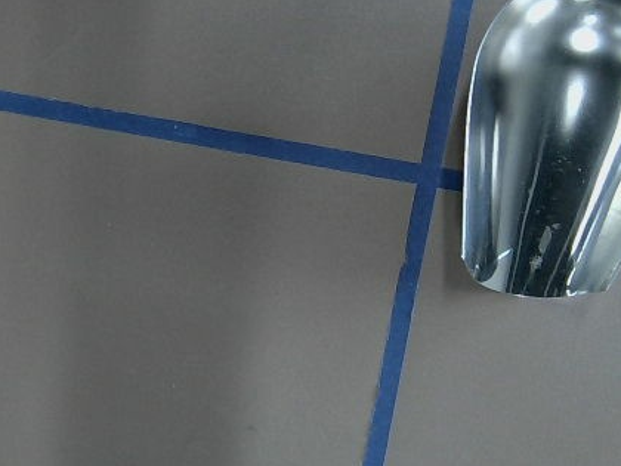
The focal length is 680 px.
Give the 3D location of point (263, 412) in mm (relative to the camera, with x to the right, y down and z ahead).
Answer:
(-23, 89, 336)

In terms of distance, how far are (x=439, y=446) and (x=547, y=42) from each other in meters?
0.194

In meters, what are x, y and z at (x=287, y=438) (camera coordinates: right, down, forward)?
(-0.011, 0.102, 0.336)

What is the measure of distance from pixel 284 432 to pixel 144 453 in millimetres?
71

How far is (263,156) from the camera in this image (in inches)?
13.20

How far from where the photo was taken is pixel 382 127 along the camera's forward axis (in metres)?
0.335

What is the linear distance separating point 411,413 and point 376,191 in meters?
0.110

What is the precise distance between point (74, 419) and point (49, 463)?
0.026 m

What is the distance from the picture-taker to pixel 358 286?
33.6 centimetres

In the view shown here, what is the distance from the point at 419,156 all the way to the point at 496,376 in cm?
11.4

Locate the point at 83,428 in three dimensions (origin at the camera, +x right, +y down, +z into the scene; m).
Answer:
(-0.114, 0.098, 0.335)

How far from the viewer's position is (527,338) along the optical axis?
13.22 inches

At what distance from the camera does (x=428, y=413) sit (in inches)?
13.22

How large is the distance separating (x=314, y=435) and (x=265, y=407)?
1.10 inches

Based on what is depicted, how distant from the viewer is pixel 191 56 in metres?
0.335

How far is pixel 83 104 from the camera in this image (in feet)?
1.098

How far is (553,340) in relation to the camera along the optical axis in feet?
1.102

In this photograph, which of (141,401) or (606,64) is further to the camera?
(141,401)

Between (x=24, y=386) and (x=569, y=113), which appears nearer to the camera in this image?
(x=569, y=113)

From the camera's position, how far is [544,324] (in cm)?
33.6

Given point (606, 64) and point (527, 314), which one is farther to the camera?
point (527, 314)
